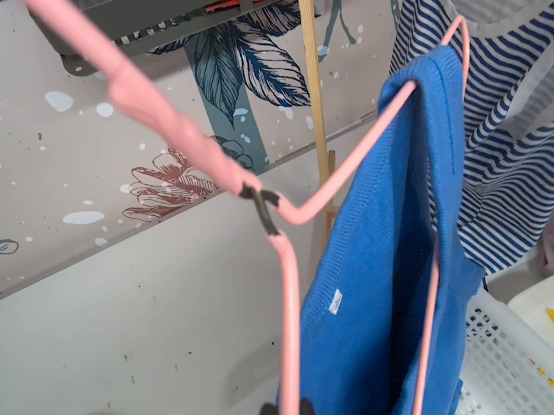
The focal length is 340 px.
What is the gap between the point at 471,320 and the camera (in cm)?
38.1

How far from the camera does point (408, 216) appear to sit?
0.196 m

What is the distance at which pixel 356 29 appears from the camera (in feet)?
2.228

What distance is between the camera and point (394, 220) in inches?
7.38

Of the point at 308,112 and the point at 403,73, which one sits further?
the point at 308,112

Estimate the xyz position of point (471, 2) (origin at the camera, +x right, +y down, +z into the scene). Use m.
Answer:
(0.202, -0.198, 0.361)

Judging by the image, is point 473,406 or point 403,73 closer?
point 403,73

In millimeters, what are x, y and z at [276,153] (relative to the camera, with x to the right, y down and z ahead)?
(-1, -107, 740)

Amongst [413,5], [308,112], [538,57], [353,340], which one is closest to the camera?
[353,340]

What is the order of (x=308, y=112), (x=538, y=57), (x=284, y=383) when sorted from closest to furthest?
(x=284, y=383) → (x=538, y=57) → (x=308, y=112)

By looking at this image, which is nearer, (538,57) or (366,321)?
(366,321)

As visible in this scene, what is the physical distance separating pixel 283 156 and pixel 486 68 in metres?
0.439

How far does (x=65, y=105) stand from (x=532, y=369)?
0.671 metres

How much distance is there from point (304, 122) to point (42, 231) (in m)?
0.538

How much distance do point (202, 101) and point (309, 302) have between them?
0.528 meters

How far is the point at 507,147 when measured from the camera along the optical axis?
0.358 metres

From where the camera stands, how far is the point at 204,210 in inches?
25.77

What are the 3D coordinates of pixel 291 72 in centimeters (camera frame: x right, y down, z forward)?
(2.8, -24.2, 66.6)

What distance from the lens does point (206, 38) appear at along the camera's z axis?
22.17 inches

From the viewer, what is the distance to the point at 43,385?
0.487m

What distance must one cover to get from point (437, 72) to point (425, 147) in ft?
0.108

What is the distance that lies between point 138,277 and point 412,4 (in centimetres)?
56.5

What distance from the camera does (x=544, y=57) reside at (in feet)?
0.940
